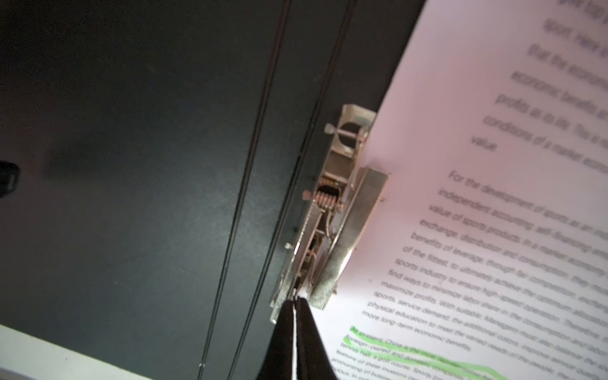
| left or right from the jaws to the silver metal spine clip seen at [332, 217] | Right |
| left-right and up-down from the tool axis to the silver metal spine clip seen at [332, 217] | 1.8 cm to the right, 3.7 cm up |
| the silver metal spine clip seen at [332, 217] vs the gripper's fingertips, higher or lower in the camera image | Higher |
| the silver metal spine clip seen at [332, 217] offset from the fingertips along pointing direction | 1.3 cm |
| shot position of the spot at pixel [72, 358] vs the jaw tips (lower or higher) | Lower |
